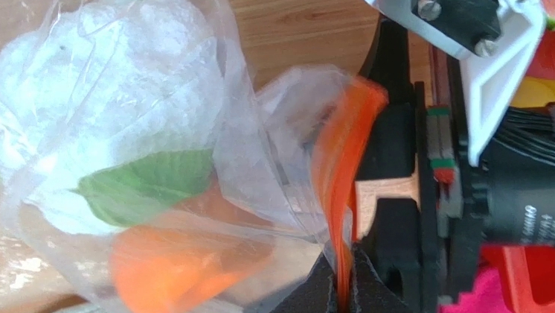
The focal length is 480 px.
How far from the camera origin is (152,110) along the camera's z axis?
19.7 cm

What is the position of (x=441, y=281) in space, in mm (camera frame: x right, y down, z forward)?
(66, 50, 185)

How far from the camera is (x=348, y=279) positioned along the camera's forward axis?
109 millimetres

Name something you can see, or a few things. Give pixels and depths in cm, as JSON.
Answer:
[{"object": "orange", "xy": [164, 270], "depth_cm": 22.9}, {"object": "white cauliflower", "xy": [94, 103], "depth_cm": 19.6}]

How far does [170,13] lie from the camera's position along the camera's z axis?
0.197 metres

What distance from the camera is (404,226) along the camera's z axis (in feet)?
0.501

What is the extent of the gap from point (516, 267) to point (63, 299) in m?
0.270

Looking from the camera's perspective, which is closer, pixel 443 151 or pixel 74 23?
pixel 443 151

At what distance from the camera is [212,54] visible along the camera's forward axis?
20.0 centimetres

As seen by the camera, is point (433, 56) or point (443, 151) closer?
point (443, 151)

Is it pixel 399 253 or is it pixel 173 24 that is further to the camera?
pixel 173 24

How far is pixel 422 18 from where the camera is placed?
132 mm

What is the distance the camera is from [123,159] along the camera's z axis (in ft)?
0.659

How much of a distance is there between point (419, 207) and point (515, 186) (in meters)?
0.039

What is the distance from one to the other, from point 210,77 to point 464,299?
0.232 metres

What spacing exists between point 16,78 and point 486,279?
29.2cm

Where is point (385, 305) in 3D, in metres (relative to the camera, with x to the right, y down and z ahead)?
(0.021, 0.029, 0.092)

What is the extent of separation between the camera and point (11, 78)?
0.203m
